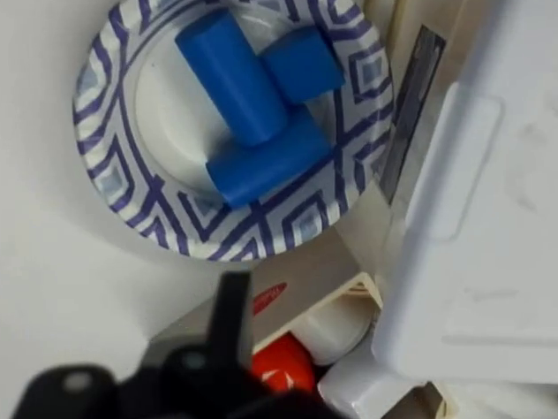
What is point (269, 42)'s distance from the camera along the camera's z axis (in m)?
0.320

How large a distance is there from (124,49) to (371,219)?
14.8 cm

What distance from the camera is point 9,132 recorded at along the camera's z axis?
0.313 meters

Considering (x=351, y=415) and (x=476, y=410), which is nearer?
(x=351, y=415)

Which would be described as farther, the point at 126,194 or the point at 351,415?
the point at 351,415

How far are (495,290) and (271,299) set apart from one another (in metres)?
0.121

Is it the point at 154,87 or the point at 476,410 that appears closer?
the point at 154,87

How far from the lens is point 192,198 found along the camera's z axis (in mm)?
337

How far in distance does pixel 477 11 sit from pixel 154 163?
169 millimetres

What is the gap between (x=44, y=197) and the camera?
1.085ft

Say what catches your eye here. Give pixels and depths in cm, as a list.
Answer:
- patterned bowl [101,102]: 28.4 cm

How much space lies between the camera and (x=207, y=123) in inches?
12.98

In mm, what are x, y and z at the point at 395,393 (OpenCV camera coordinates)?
(64, 101, 350)

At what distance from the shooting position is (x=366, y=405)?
34.4 cm

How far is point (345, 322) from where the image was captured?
35.3 cm

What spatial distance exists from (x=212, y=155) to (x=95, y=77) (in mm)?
79

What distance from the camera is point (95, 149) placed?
0.289m

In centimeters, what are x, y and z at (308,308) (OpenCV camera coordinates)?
(1.5, 5.0, 32.5)
